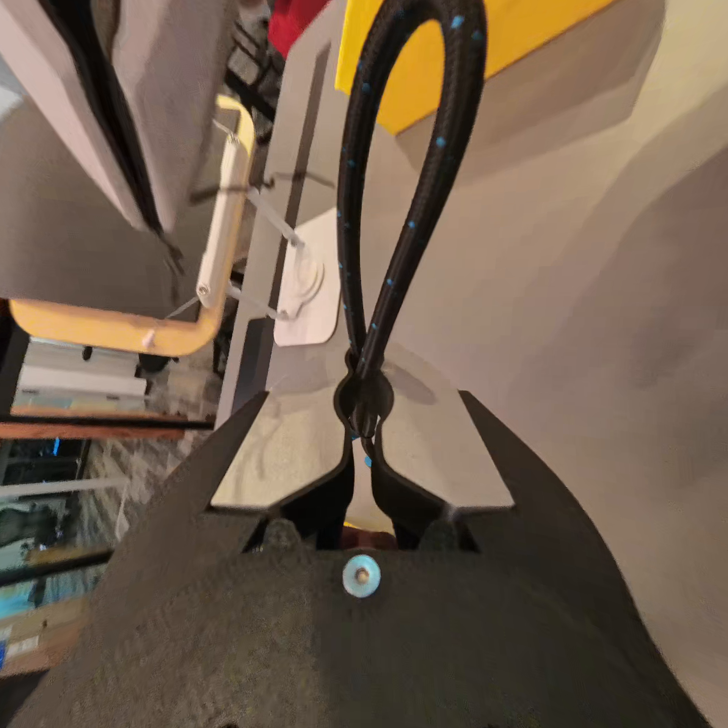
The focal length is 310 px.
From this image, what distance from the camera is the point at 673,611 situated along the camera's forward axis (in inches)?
7.51

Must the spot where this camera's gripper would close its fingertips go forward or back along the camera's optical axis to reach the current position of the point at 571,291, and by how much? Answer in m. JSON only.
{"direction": "forward", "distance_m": 0.116}

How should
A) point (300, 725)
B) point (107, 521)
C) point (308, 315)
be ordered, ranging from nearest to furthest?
point (300, 725) < point (308, 315) < point (107, 521)

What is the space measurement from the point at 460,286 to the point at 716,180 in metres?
0.188

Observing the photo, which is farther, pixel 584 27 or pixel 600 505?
pixel 584 27

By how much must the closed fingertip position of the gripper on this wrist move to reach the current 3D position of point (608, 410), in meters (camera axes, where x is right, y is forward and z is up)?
(0.183, 0.087, -0.045)

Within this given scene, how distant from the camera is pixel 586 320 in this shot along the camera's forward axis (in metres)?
0.248

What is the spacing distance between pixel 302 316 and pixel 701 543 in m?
0.489

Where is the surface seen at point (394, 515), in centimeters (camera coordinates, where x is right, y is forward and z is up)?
(0.7, 7.3, -3.6)

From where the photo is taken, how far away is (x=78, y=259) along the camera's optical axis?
0.360 meters

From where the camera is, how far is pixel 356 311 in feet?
0.326

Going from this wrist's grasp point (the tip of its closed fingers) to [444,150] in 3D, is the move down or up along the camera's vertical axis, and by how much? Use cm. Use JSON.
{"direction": "up", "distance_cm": 2.8}

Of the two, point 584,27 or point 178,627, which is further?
point 584,27

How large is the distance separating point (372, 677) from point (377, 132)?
23.00 inches

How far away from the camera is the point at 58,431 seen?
203.4 cm

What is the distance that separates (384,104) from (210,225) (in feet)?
0.879

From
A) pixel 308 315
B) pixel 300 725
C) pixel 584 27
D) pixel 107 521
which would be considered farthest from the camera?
pixel 107 521

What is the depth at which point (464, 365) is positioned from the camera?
0.311 metres

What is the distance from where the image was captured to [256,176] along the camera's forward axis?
2511 mm

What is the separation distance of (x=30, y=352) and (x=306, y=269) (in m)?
4.092

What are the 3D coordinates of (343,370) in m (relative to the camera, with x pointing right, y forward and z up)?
(-0.007, 0.104, -0.002)

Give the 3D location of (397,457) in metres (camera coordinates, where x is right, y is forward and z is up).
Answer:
(0.008, 0.073, -0.022)

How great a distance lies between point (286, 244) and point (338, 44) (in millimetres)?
404

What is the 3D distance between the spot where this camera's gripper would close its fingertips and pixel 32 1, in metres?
0.118

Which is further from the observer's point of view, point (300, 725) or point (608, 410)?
point (608, 410)

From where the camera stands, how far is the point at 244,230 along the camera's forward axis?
254.2cm

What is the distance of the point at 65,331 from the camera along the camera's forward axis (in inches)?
13.89
